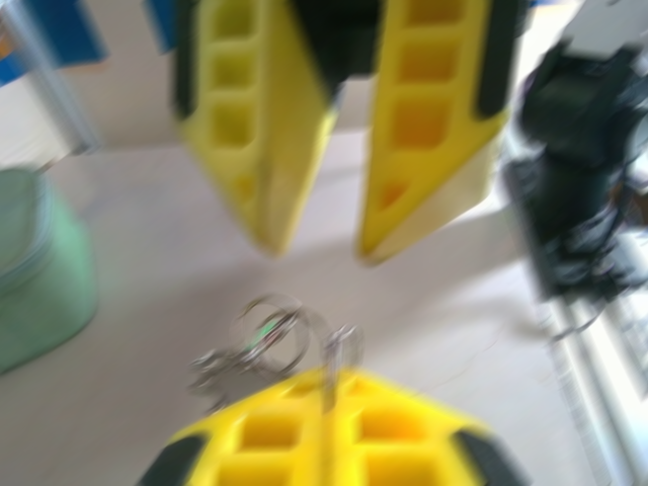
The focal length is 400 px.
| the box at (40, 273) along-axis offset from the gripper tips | 0.21m |
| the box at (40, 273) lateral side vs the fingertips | left |
